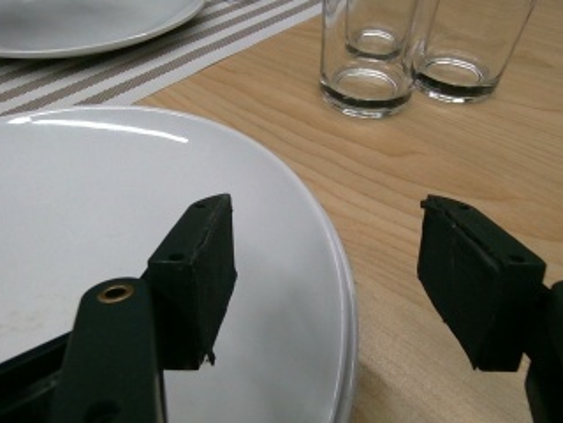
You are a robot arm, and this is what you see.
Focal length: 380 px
Does the camera see the spot at pixel 210,50 from a shorter distance than the spot at pixel 292,316?
Answer: no
Depth ordering question: the striped placemat @ 101,80 in front of the spot at pixel 518,312 relative to the camera?
Answer: no
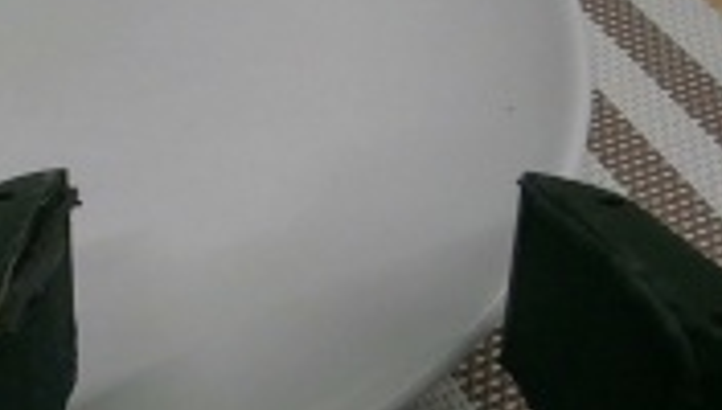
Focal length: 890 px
Does the camera see the spot at pixel 523,75 from a shorter distance than the spot at pixel 584,293?
Answer: no
Depth ordering question: the spot at pixel 244,161 in front of the spot at pixel 367,10 relative to the camera?
Answer: yes
